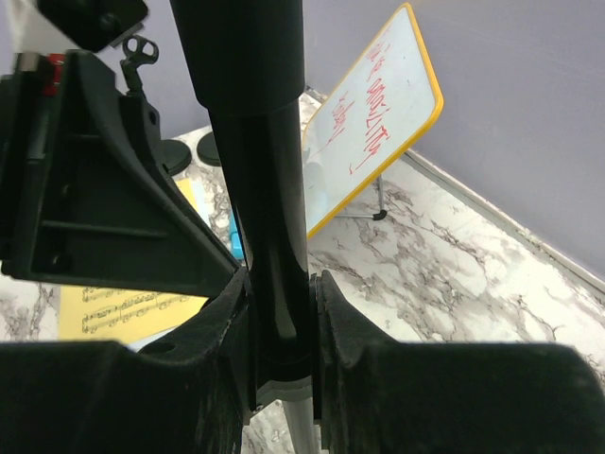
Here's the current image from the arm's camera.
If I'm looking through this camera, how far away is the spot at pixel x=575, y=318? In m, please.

About 0.453 meters.

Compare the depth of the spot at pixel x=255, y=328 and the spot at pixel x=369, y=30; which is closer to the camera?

The spot at pixel x=255, y=328.

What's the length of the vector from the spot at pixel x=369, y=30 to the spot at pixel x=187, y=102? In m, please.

About 0.403 meters.

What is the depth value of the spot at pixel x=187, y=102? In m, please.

About 0.800 meters.

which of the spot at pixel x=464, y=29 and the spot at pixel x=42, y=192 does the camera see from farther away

The spot at pixel x=464, y=29.

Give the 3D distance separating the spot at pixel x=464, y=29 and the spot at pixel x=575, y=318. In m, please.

About 0.406 meters.

